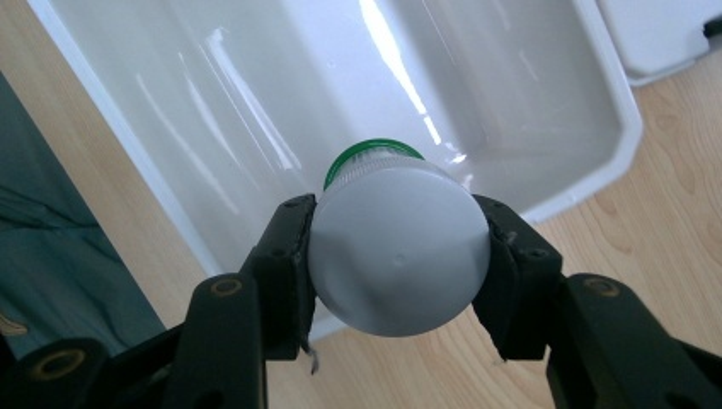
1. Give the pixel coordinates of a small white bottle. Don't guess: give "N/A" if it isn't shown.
395,256
